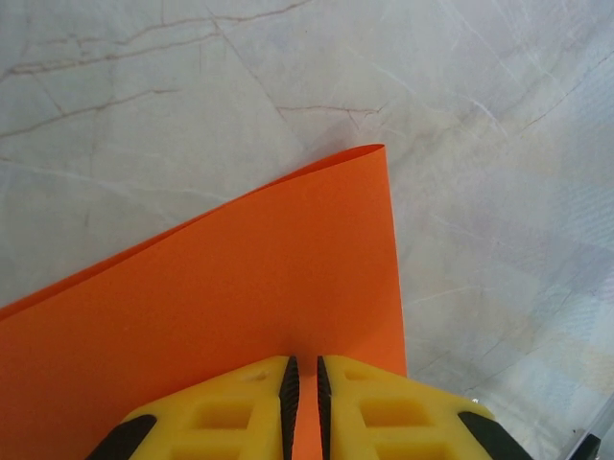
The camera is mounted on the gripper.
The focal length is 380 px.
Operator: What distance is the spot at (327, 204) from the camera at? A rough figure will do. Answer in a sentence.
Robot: From the viewpoint of this photo, the spot at (327, 204) is 82 millimetres away.
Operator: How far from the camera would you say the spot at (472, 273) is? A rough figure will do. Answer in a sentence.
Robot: The spot at (472, 273) appears at a camera distance of 134 millimetres.
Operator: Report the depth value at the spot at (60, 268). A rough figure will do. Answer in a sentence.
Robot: The scene depth at the spot at (60, 268) is 56 millimetres.
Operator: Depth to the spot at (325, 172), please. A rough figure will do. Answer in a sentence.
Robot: From the viewpoint of this photo, the spot at (325, 172) is 80 millimetres away.
